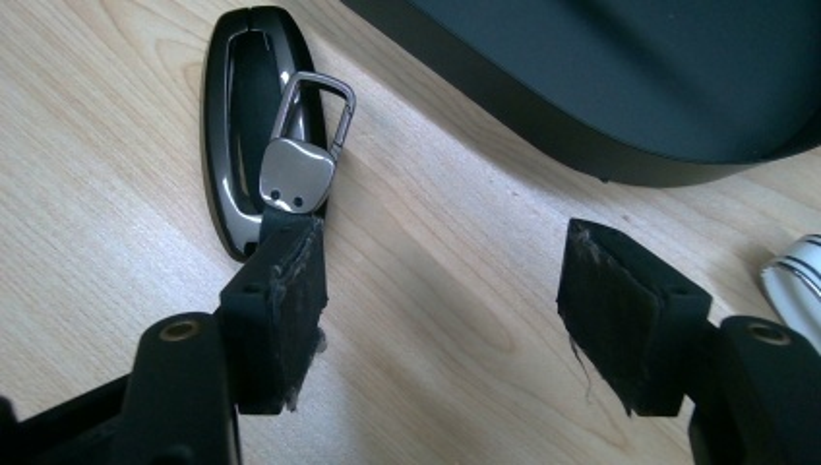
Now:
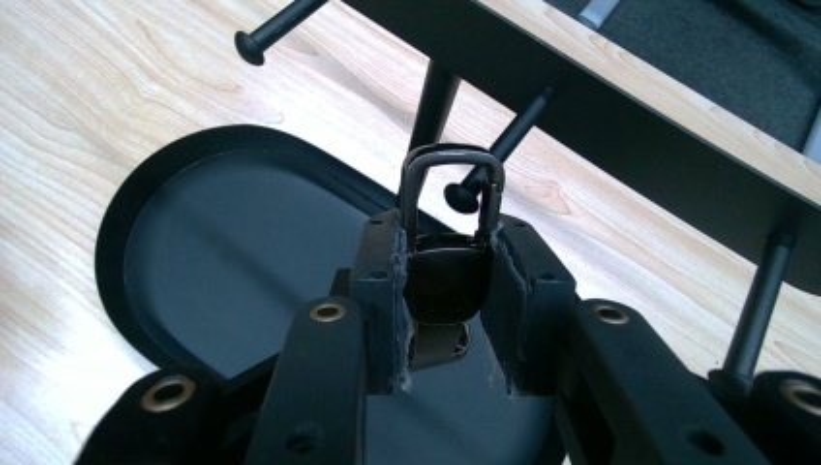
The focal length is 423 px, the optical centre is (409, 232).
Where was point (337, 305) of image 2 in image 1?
on the gripper
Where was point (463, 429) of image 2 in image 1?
[684, 69]
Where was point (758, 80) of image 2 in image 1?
out of view
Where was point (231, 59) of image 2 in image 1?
out of view
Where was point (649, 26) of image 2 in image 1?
out of view
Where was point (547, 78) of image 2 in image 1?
moved
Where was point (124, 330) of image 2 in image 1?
out of view
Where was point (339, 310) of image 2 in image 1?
on the gripper
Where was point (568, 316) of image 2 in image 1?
on the gripper
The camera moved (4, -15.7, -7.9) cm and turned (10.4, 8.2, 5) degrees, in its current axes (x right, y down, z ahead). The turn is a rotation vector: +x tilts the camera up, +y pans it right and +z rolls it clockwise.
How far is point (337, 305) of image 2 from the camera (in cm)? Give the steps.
In image 1: it moves with the camera, so can't triangulate
Depth ~ 7.3 cm
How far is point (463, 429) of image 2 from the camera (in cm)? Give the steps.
In image 1: (684, 69)
Lens distortion: small
With the camera's turn undone = (684, 69) rotated by (-10.4, -8.2, -5) degrees = (583, 143)
Shift in y = 143 - 429 = -286 px
Pixels from centre = 143 - 232 = -89 px
Depth = (focal length * move down - pixels from centre * move ahead) / shift = (423 * (-15.7) - (-89) * (-7.9)) / (-286) = (-6641.1 - 703.1) / (-286) = -7344.2 / (-286) = 25.7 cm
